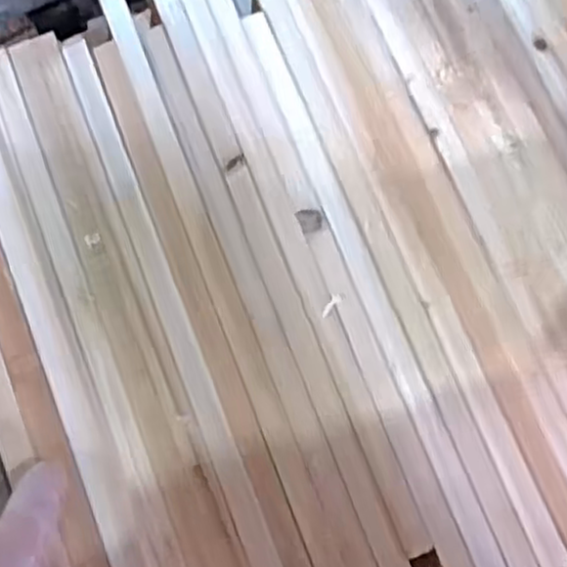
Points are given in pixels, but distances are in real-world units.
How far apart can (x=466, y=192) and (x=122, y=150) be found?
0.823 ft

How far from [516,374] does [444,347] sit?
5.0cm

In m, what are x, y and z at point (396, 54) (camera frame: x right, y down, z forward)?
(0.084, -0.172, 0.573)

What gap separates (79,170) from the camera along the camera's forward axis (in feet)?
1.740

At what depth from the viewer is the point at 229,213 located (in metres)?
0.524

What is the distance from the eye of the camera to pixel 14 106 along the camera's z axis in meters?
0.543

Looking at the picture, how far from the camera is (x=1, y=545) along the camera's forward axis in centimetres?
35.6

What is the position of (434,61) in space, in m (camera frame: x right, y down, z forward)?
(0.112, -0.166, 0.572)

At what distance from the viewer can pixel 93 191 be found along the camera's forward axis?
1.721ft

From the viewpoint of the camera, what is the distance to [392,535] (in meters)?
0.455

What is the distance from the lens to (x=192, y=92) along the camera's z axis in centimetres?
55.6

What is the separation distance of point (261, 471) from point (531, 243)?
24.7cm

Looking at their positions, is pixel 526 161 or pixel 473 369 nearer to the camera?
pixel 473 369

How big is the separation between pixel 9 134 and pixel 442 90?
1.060 ft

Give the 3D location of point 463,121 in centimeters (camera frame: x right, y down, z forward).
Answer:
(13.1, -11.7, 55.5)

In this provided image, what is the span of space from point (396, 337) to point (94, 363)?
20.6cm

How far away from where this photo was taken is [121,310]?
496 mm

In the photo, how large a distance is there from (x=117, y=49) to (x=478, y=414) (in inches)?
14.90

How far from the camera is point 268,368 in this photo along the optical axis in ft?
1.599

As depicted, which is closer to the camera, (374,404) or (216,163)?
(374,404)

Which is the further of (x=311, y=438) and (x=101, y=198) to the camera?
(x=101, y=198)
